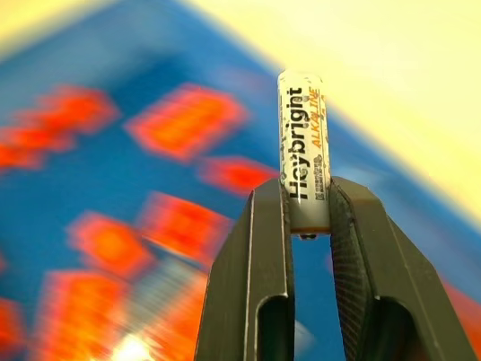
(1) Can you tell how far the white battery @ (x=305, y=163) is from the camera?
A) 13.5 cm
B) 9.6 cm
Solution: B)
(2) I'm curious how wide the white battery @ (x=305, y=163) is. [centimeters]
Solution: 1.3 cm
